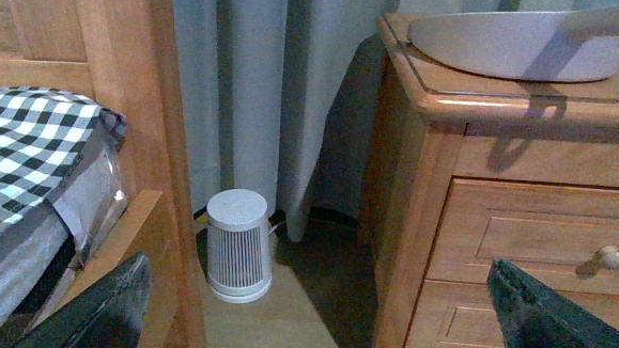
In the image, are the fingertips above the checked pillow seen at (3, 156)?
no

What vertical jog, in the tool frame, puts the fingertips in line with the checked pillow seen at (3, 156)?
down by 6.0 centimetres

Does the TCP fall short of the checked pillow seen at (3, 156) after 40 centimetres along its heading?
no

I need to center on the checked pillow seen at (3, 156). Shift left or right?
left

